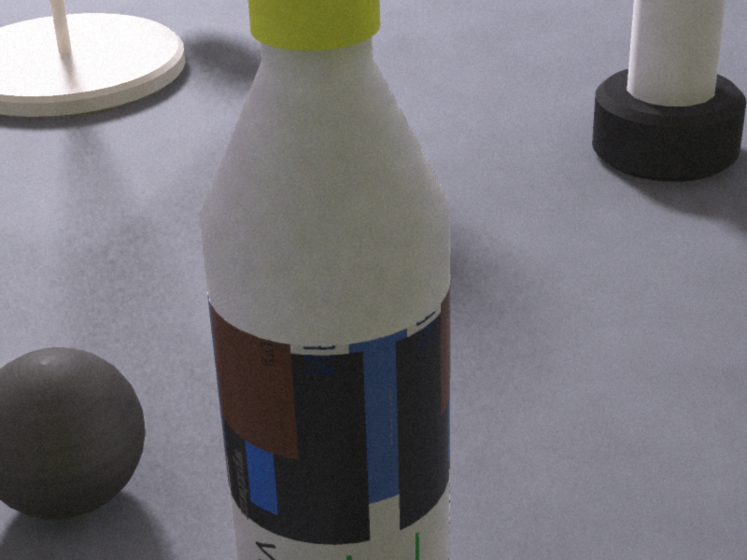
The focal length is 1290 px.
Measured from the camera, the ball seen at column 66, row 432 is 40.2 centimetres away.
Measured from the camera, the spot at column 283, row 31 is 28.4 centimetres away.
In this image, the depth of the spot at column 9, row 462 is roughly 40.3 centimetres.
